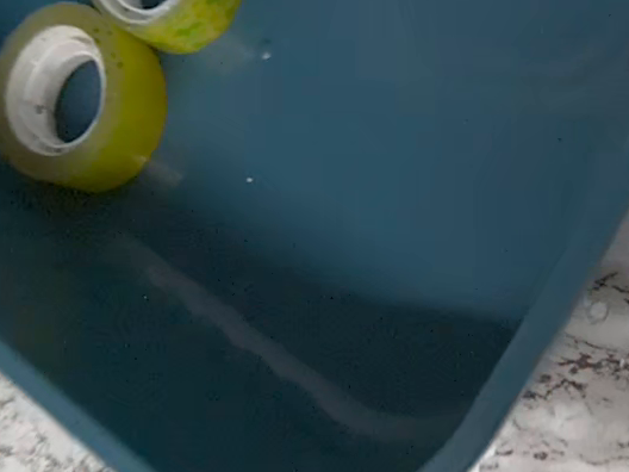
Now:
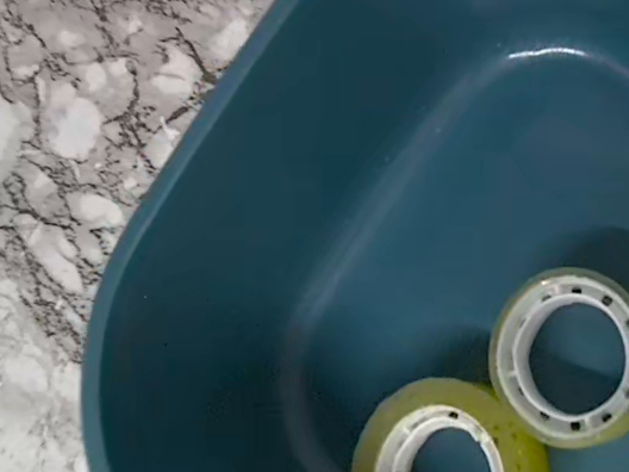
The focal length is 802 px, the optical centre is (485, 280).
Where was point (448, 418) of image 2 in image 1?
[66, 43]
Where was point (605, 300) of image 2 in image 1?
out of view
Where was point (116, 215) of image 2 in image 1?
out of view
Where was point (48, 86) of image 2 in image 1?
out of view
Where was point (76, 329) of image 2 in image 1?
out of view
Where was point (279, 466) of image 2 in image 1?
out of view
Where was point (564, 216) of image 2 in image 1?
out of view
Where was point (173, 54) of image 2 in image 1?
out of view
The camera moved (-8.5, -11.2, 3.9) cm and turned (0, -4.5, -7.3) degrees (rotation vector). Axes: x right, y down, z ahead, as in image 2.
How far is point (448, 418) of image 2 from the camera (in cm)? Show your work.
In image 1: (66, 43)
Lens distortion: small, but non-square pixels can throw off triangulation
Estimated depth ≈ 20.5 cm
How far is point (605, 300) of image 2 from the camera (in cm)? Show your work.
In image 1: out of view, so can't triangulate
Estimated depth ≈ 19.4 cm
